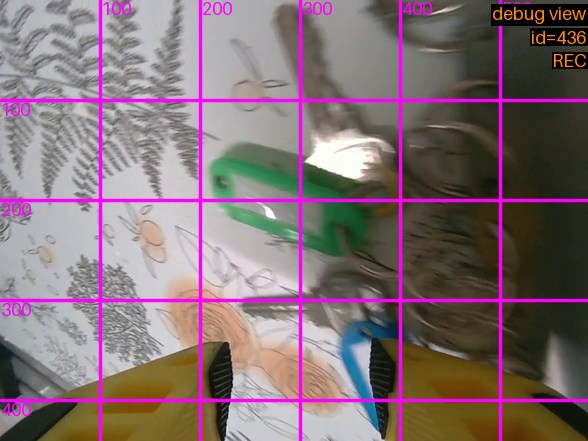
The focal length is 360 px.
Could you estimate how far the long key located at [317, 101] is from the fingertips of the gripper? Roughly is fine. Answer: Approx. 6 centimetres
